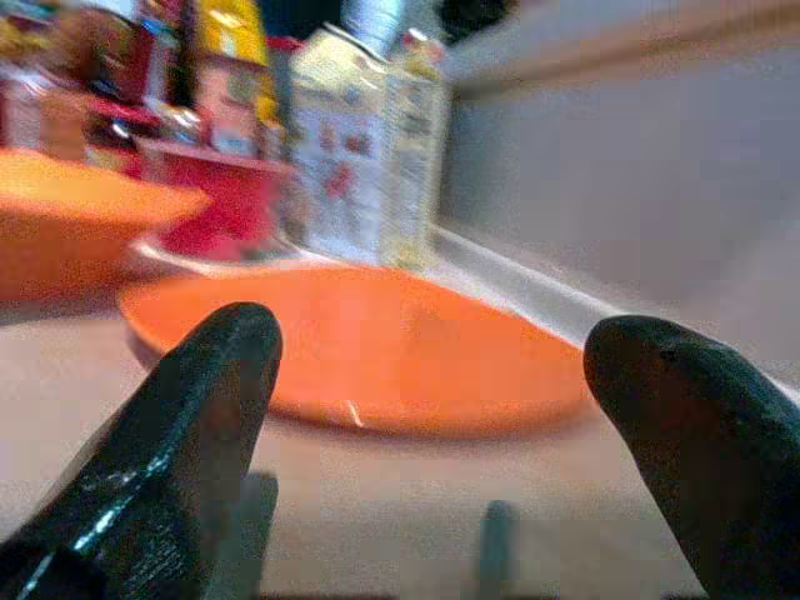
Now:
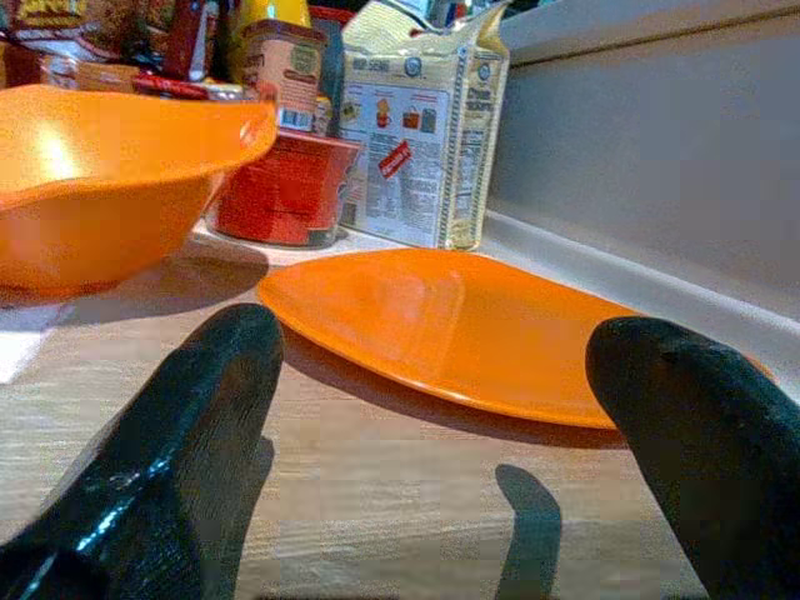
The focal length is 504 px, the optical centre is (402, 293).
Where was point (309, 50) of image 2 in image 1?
[249, 81]
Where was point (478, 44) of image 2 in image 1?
[410, 72]
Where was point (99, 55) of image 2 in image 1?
[60, 84]
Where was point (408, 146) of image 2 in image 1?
[347, 168]
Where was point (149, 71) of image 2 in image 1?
[106, 99]
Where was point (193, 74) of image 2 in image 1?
[148, 100]
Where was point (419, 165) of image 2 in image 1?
[359, 186]
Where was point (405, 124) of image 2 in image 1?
[345, 147]
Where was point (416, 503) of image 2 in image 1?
hidden
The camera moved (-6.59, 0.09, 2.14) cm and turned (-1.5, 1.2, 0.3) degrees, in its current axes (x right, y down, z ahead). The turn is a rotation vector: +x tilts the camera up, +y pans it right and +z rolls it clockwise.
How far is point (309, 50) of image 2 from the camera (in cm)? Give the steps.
In image 1: (249, 81)
Lens distortion: small
Without the rotation = (249, 81) rotated by (1.5, -1.2, -0.3) degrees = (234, 65)
Shift in x = 234 - 309 = -75 px
Pixels from centre = 234 - 402 = -168 px
Depth = (focal length * move right - pixels from centre * move ahead) / shift = (504 * (-6.59) - (-168) * 2.14) / (-75) = (-3321.36 - (-359.52)) / (-75) = -2961.84 / (-75) = 39.5 cm
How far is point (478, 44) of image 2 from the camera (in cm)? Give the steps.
In image 1: (410, 72)
Lens distortion: small
Without the rotation = (410, 72) rotated by (1.5, -1.2, -0.3) degrees = (398, 56)
Shift in x = 398 - 478 = -80 px
Pixels from centre = 398 - 402 = -4 px
Depth = (focal length * move right - pixels from centre * move ahead) / shift = (504 * (-6.59) - (-4) * 2.14) / (-80) = (-3321.36 - (-8.56)) / (-80) = -3312.8 / (-80) = 41.4 cm
